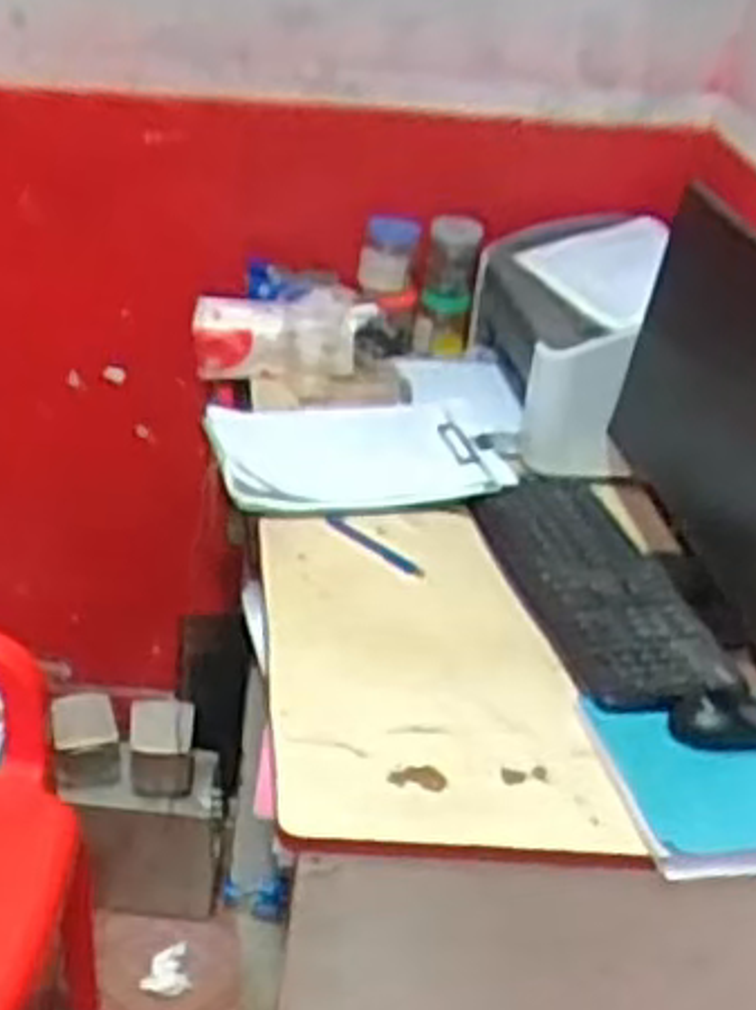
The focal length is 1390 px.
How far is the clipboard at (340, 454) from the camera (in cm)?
170.0
